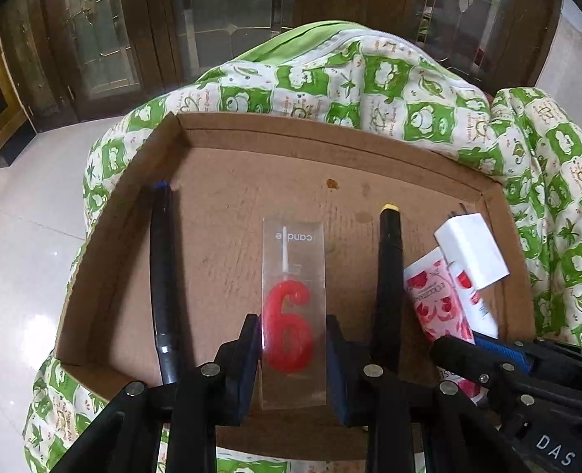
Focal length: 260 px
the spot at column 411, row 179 depth (inches): 8
camera-nearest of the spot at column 201, row 223 and the spot at column 480, row 321: spot at column 480, row 321
depth of the spot at column 363, row 328 (inches): 6
the spot at column 332, row 235 observed depth (inches): 7
the spot at column 461, row 122 depth value (inches): 6
